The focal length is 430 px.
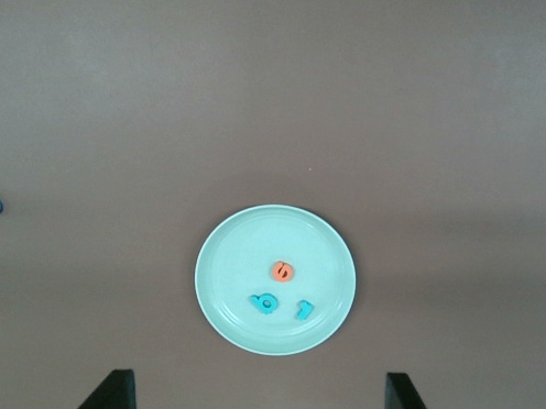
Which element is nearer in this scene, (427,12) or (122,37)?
(427,12)

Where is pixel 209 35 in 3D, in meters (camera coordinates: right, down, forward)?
(-0.071, -0.192, 0.497)

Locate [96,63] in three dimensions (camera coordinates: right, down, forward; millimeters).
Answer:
(-206, -164, 513)

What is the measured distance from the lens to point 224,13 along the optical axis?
49.1 cm

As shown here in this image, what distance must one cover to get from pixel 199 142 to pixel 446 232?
321 millimetres

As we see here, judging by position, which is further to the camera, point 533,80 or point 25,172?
point 25,172

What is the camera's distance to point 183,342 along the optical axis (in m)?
0.574

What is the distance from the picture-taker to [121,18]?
50.1cm

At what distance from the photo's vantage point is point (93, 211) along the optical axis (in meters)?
0.548

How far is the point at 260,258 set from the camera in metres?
0.538

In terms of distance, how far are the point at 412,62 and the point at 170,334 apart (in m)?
0.459

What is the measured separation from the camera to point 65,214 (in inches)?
21.74

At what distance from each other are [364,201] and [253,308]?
0.649ft

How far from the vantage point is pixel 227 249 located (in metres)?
0.537

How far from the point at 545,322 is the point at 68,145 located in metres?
0.644

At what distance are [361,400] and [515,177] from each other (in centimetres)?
35.5

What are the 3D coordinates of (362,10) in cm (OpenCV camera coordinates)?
(10.0, -21.5, 47.9)

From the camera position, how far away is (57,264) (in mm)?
566

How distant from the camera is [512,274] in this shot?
1.703ft

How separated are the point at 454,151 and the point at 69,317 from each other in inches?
21.33
